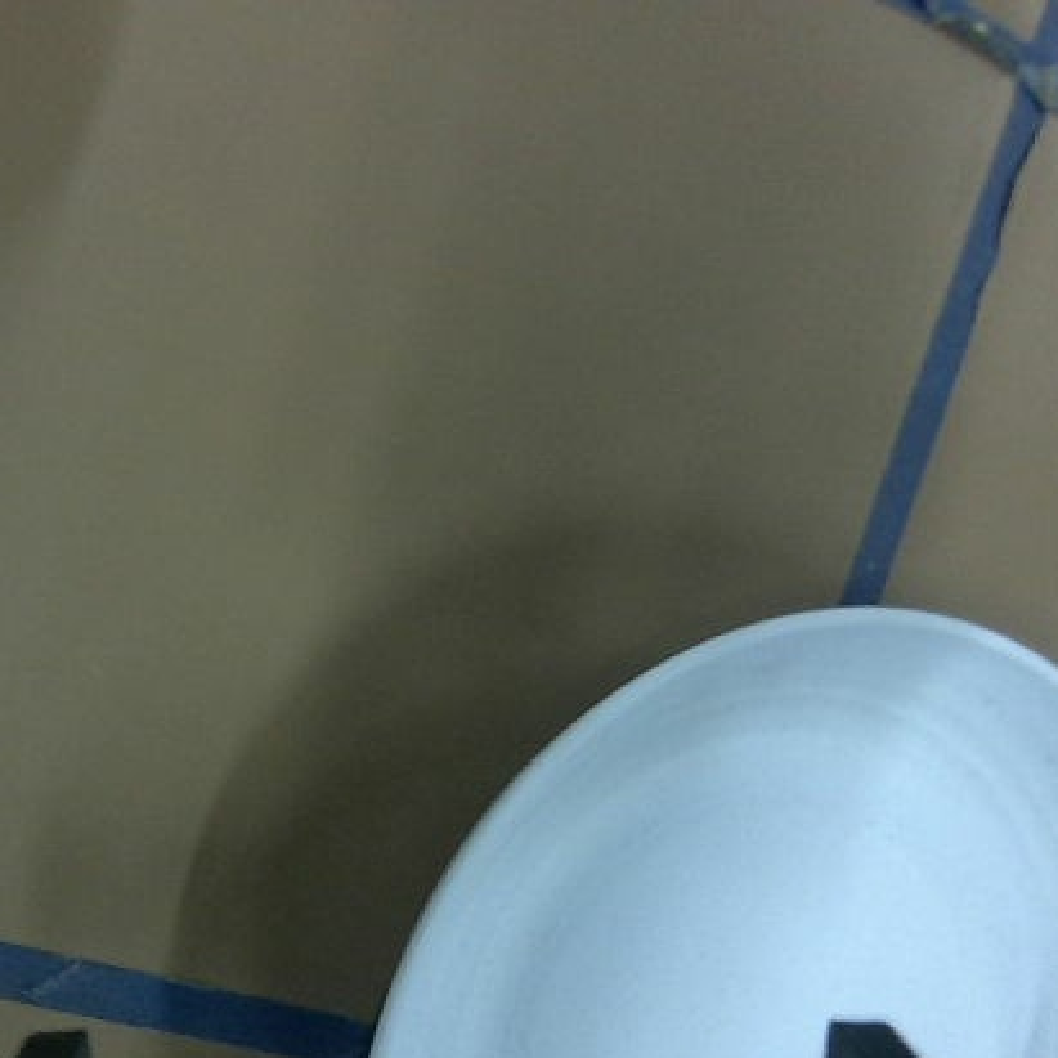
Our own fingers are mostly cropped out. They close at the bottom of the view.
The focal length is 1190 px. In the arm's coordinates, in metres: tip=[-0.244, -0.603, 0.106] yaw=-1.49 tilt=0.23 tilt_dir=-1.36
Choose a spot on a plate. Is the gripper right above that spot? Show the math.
Plate: at (788, 953)
Spot straight below the gripper: (308, 854)
Gap right in the image ≈ 0.112 m
Gap up in the image ≈ -0.030 m
Image right, in the arm's axes = (cos(yaw), sin(yaw)) = (cos(-1.49), sin(-1.49)) = (0.081, -0.997)
Image up, in the arm's axes = (-sin(yaw), cos(yaw)) = (0.997, 0.081)
Move = gap right × image right + gap up × image up = 0.112 × (0.081, -0.997) + (-0.030) × (0.997, 0.081) = (-0.021, -0.114) m
Goal = tip + move = (-0.244, -0.603) + (-0.021, -0.114) = (-0.265, -0.717) m
Length of the move = √((-0.021)² + (-0.114)²) = 0.116 m
Lined up (within 0.02 m)? 0.116 ≥ 0.02, so no
